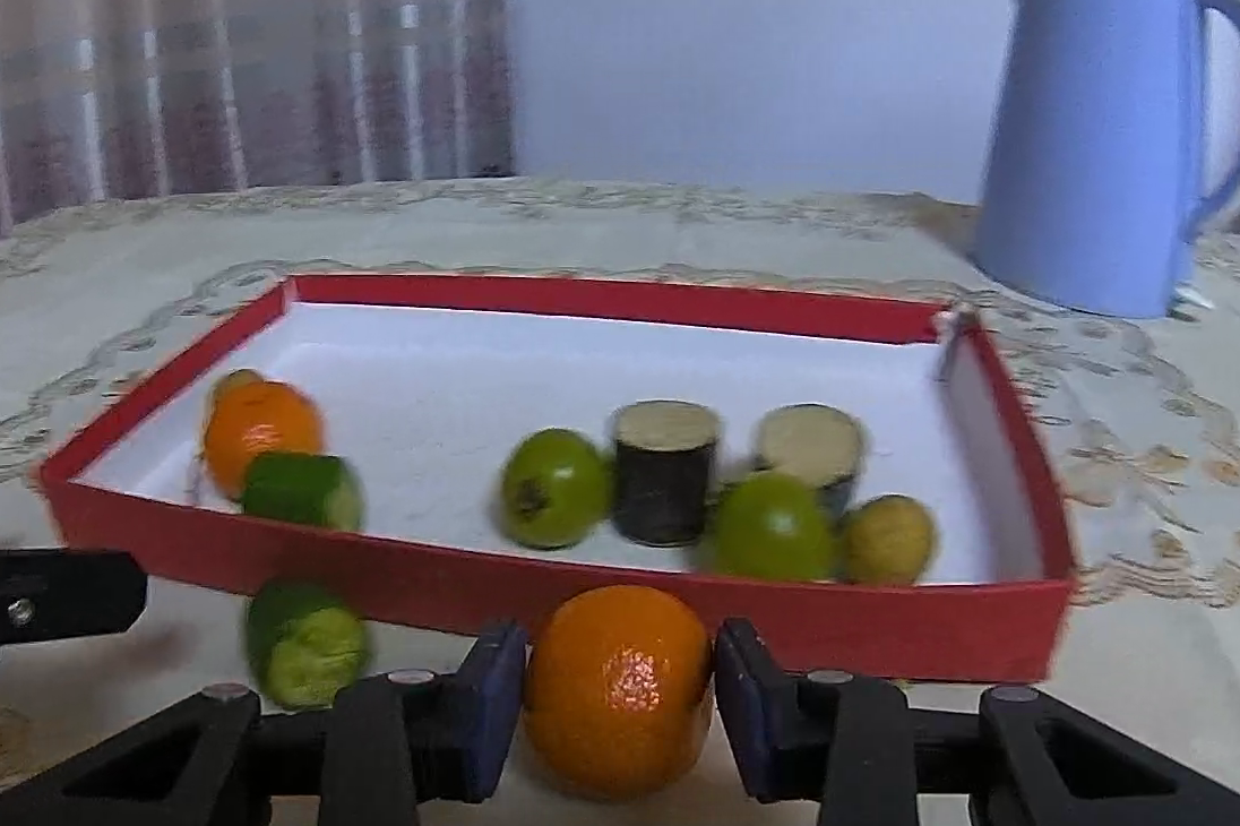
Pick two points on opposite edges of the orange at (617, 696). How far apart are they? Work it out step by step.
Real size ≈ 3.7 cm
Endpoints: (612, 586), (622, 799)
Apparent size = √((622 - 612)² + (799 - 586)²) = 213 px
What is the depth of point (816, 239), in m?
0.553
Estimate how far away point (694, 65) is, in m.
1.196
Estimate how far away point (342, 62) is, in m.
1.154
